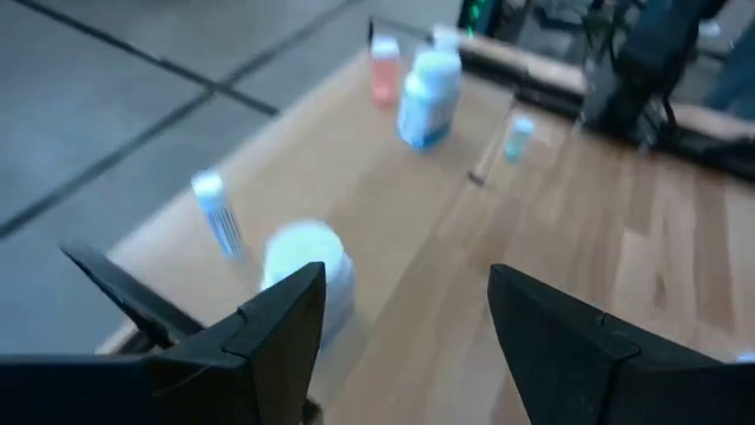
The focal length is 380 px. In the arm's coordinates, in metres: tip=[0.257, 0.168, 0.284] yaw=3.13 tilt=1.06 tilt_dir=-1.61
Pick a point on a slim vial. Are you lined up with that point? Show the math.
Slim vial: pixel (386, 54)
Going straight down, the gripper lands: below the picture
Offset right in the picture ≈ -0.001 m
Offset up in the picture ≈ 0.309 m
Picture right, in the arm's axes = (cos(yaw), sin(yaw)) = (cos(3.13), sin(3.13)) = (-1.000, 0.012)
Picture up, in the arm's axes = (-sin(yaw), cos(yaw)) = (-0.012, -1.000)
Move = offset right · picture right + offset up · picture up = -0.001 · (-1.000, 0.012) + 0.309 · (-0.012, -1.000) = (-0.003, -0.309) m
Target = tip + move = (0.257, 0.168) + (-0.003, -0.309) = (0.254, -0.141) m
Length of the move = √((-0.003)² + (-0.309)²) = 0.309 m
Lined up (within 0.02 m)? 0.309 ≥ 0.02, so no
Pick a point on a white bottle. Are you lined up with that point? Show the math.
White bottle: pixel (433, 78)
Going straight down, the gripper lands: below the picture
Offset right in the picture ≈ 0.038 m
Offset up in the picture ≈ 0.240 m
Picture right, in the arm's axes = (cos(yaw), sin(yaw)) = (cos(3.13), sin(3.13)) = (-1.000, 0.012)
Picture up, in the arm's axes = (-sin(yaw), cos(yaw)) = (-0.012, -1.000)
Move = offset right · picture right + offset up · picture up = 0.038 · (-1.000, 0.012) + 0.240 · (-0.012, -1.000) = (-0.041, -0.240) m
Target = tip + move = (0.257, 0.168) + (-0.041, -0.240) = (0.216, -0.072) m
Length of the move = √((-0.041)² + (-0.240)²) = 0.243 m
Lined up (within 0.02 m)? 0.243 ≥ 0.02, so no
